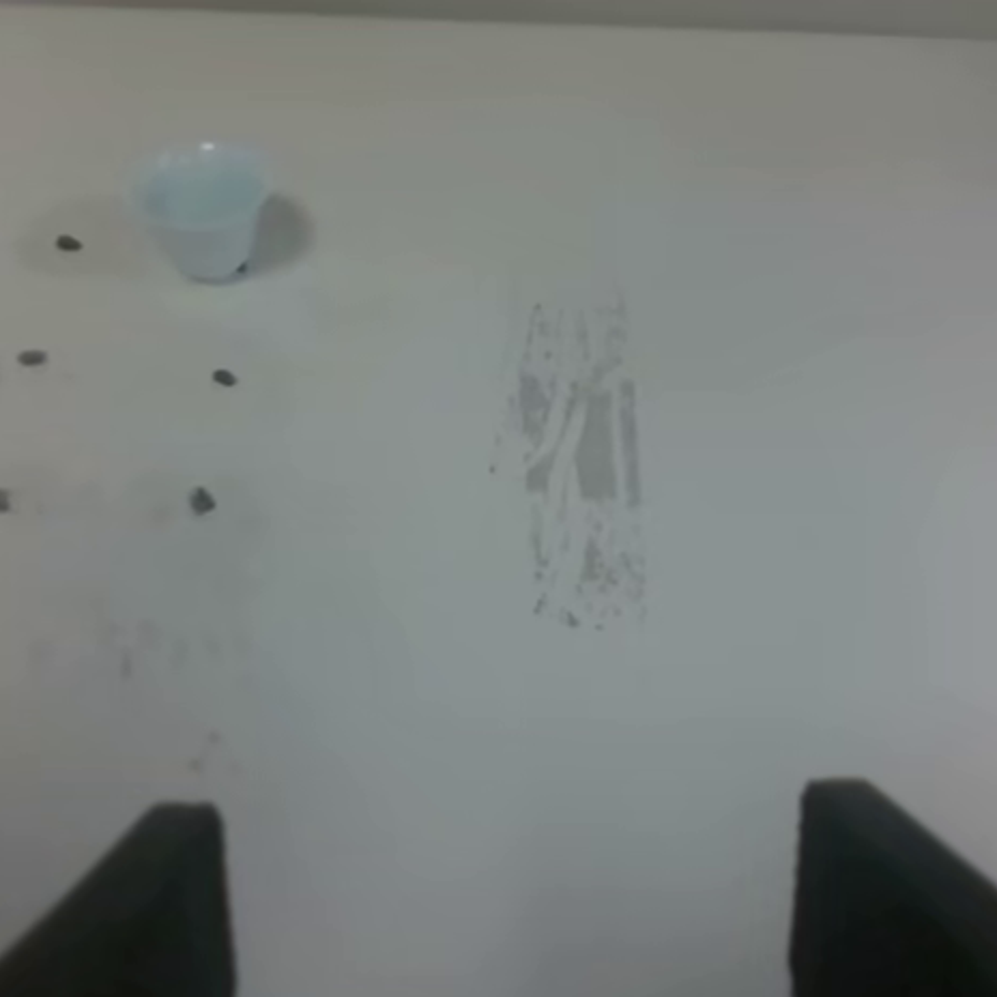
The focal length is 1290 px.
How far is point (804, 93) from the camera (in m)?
0.657
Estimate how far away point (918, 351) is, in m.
0.537
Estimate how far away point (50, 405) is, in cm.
50.5
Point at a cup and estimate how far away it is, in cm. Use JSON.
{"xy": [198, 194], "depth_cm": 54.7}
